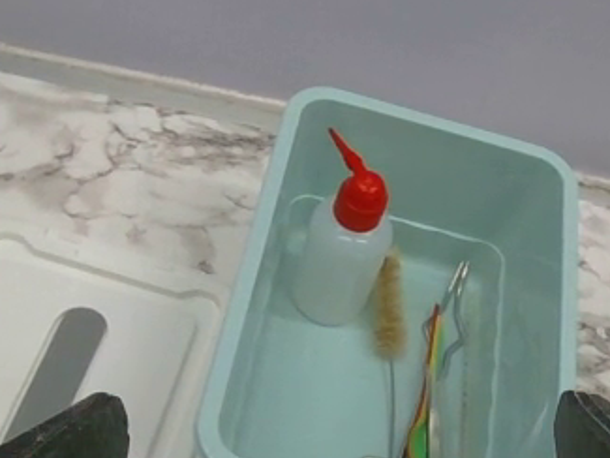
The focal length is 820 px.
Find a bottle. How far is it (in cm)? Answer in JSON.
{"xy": [351, 231], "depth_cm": 55.4}
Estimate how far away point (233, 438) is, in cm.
56.7
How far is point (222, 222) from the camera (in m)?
0.67
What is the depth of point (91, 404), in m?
0.13
